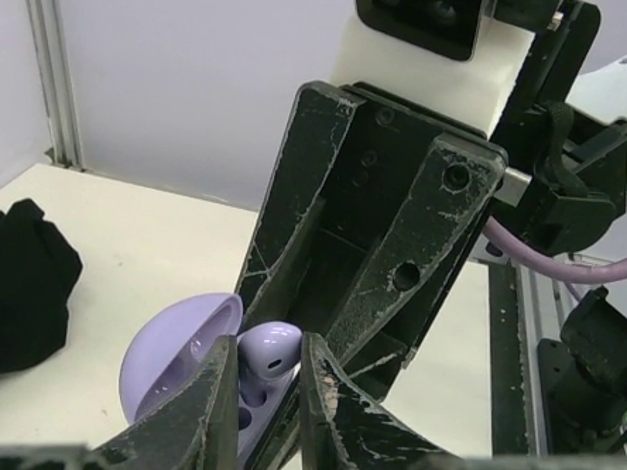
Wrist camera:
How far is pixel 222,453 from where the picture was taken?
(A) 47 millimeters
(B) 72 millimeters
(B) 72 millimeters
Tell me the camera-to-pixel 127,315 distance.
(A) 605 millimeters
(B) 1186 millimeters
(A) 605 millimeters
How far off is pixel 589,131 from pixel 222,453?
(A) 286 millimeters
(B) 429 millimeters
(A) 286 millimeters
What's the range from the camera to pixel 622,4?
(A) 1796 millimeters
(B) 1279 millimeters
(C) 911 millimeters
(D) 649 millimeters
(D) 649 millimeters
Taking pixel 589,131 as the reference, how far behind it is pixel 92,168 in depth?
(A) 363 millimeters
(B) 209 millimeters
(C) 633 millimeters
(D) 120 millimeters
(C) 633 millimeters
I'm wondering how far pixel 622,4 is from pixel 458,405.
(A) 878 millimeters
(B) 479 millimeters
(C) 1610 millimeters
(B) 479 millimeters
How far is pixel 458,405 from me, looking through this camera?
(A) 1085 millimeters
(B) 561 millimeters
(B) 561 millimeters
